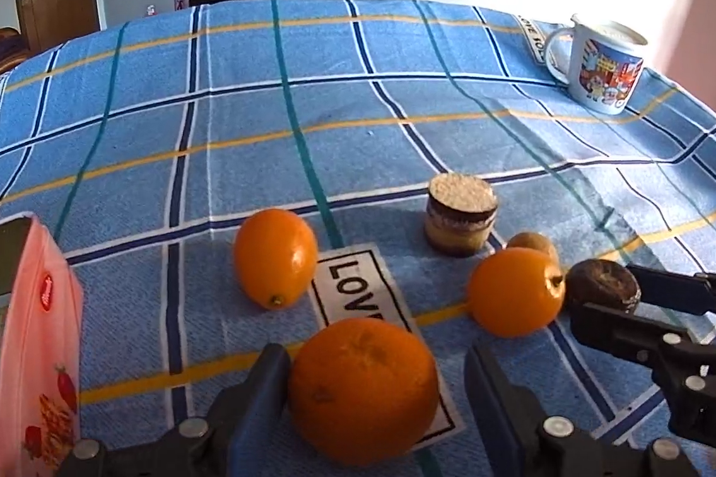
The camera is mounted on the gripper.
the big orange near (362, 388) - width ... 42 millimeters.
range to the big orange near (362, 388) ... 96 millimeters.
